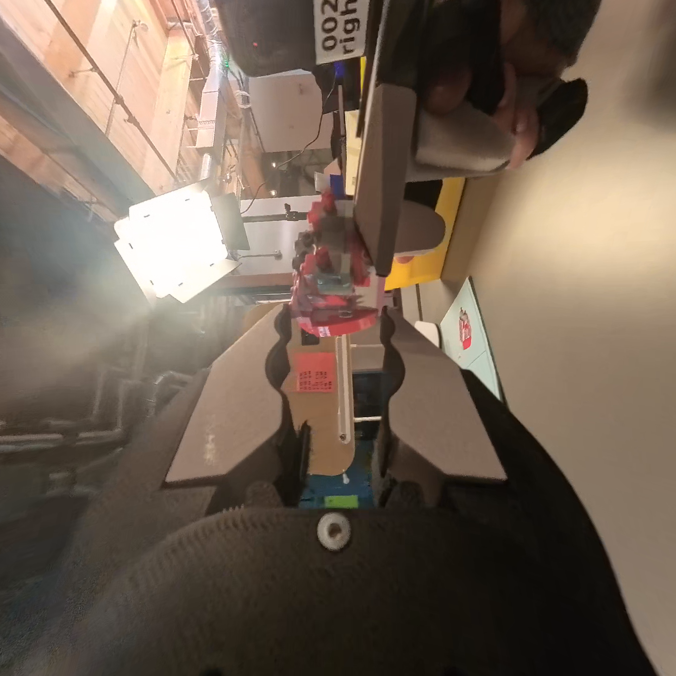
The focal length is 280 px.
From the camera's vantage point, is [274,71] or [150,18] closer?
[274,71]

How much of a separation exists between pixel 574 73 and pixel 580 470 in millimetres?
258

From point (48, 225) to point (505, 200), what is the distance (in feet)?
9.948

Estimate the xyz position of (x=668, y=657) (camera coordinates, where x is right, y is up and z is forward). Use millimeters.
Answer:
(163, -157, 139)

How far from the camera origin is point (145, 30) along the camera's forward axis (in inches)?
154.61

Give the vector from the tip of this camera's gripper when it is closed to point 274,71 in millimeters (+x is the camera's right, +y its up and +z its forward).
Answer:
(-39, 147, 20)

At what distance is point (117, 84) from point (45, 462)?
4174 mm

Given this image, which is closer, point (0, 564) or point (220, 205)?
point (220, 205)

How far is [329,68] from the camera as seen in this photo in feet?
9.137

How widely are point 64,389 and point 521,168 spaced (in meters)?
3.158

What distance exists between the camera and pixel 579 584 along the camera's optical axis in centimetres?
4.7

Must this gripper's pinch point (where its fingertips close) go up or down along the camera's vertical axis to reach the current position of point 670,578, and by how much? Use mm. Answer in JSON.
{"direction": "down", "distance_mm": 132}

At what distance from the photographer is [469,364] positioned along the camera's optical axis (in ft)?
1.161

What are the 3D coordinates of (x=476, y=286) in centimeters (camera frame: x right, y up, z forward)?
(16.0, 6.0, 32.9)

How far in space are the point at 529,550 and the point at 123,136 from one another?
16.243 ft

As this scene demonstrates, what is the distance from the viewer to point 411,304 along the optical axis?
64.7cm

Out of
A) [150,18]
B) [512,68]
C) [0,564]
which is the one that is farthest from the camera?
[150,18]

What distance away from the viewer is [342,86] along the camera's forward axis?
2464 millimetres

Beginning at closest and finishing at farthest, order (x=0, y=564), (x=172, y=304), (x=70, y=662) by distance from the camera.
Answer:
(x=70, y=662) → (x=0, y=564) → (x=172, y=304)

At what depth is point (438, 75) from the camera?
103 millimetres

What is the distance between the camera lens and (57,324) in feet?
7.326

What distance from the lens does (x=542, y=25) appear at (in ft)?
0.414

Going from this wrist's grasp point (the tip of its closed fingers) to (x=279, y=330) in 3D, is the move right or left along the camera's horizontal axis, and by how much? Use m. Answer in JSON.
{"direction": "left", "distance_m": 0.023}

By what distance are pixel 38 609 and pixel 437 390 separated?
292.5cm

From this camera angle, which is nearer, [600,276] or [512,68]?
[512,68]

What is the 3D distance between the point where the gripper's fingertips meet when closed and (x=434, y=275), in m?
0.336

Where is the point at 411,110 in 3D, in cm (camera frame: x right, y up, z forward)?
(2.6, 7.9, 9.9)
